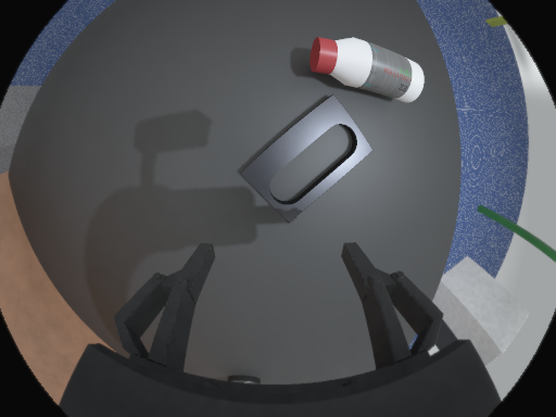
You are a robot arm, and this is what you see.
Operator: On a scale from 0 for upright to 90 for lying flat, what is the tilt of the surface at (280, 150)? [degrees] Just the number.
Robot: 90
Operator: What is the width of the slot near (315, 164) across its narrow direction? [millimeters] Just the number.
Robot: 30
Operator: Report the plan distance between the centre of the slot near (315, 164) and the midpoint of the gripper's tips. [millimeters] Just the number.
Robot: 59
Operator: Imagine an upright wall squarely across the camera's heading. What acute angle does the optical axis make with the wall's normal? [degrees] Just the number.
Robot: 69
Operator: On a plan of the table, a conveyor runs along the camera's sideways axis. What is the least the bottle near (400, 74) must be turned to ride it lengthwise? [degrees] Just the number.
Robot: 1
